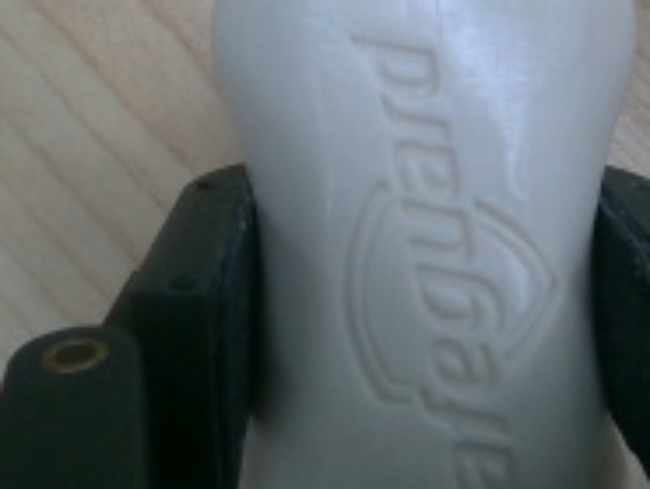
[request] Which of these two is further from the camera: the spot at (x=599, y=437), the spot at (x=54, y=138)?
[reply] the spot at (x=54, y=138)
[request] Which object has the greater depth, the spot at (x=131, y=212) or the spot at (x=202, y=223)?
[reply] the spot at (x=131, y=212)
[request] Would you say the spot at (x=61, y=357) lies more than 0.042 meters from where the camera is? (Y/N)
[reply] Y
[request] What's the depth of the spot at (x=507, y=434) in this frame? I need it in meters.
[reply] 0.082 meters
[request] depth from camera for the spot at (x=423, y=138)
I need it in meters.
[reply] 0.080 meters
